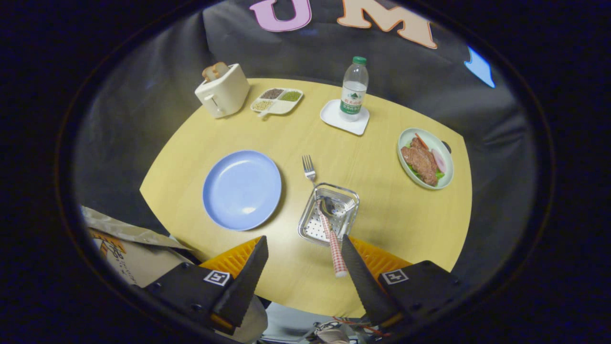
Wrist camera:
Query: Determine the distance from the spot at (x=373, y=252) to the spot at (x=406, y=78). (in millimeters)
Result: Around 635 millimetres, point to point.
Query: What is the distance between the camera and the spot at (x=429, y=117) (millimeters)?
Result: It's about 462 millimetres away.
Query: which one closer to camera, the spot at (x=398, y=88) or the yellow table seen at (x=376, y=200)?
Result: It looks like the yellow table seen at (x=376, y=200) is nearer.
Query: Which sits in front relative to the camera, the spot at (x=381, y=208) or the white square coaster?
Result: Pretty sure it's the spot at (x=381, y=208).
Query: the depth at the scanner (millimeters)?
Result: I can't spot any scanner.
